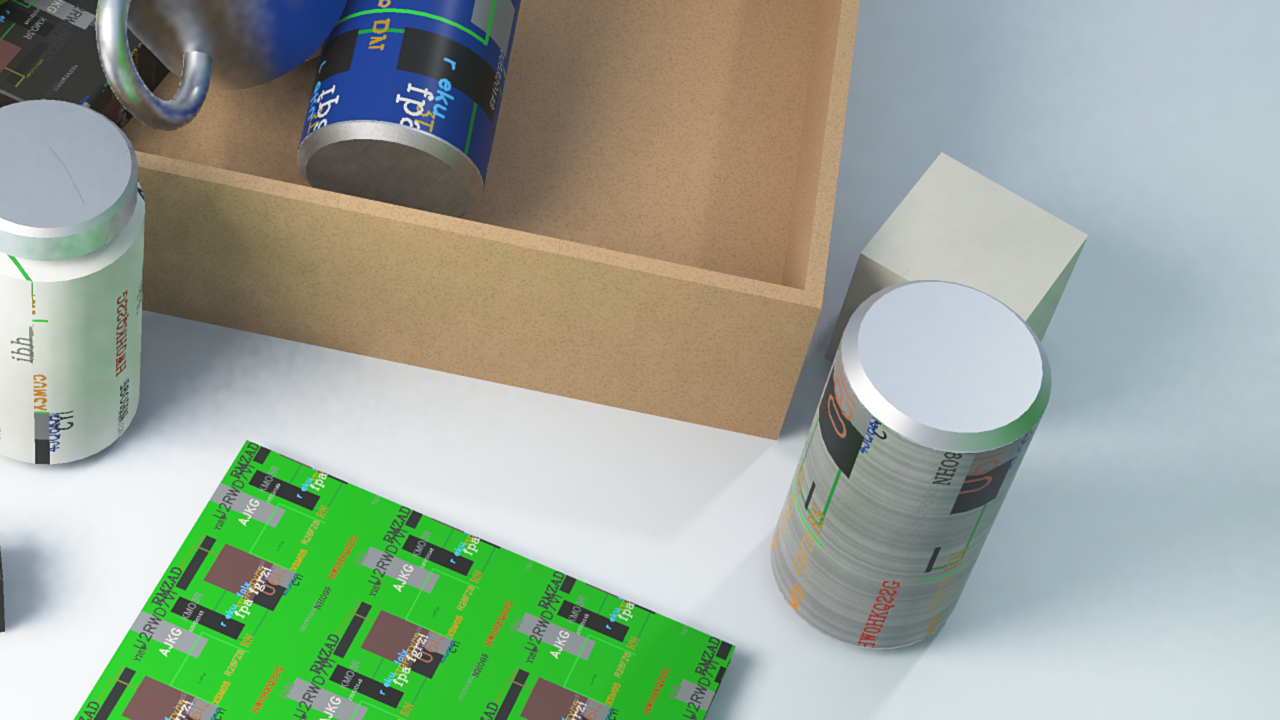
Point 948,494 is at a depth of 0.86 meters.
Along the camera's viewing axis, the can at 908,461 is 0.85 meters out.
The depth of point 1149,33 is 1.14 meters.
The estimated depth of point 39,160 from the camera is 0.85 meters.
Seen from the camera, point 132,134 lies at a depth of 1.02 meters.
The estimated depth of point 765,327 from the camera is 0.94 meters.
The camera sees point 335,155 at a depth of 0.97 meters.
